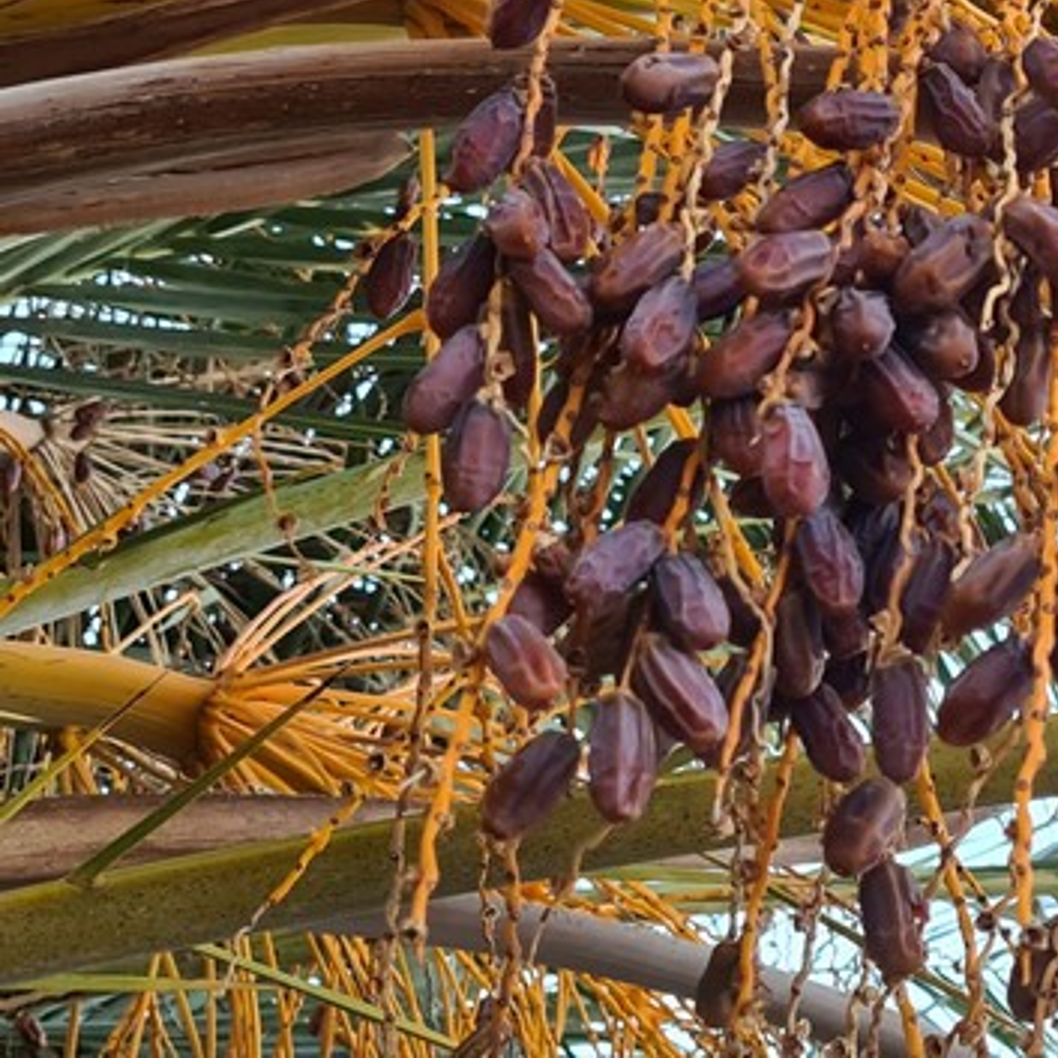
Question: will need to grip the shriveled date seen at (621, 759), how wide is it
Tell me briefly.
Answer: 0.019 metres or so.

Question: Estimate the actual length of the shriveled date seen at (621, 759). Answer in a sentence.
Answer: That's around 0.035 metres.

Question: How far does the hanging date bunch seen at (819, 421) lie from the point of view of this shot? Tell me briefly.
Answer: 1.091 metres from the camera.

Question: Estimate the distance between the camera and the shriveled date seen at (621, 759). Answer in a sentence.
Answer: The shriveled date seen at (621, 759) sits about 1.022 metres away.

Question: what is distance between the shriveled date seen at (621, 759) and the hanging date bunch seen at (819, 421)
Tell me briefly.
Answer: Roughly 0.125 metres in a straight line.

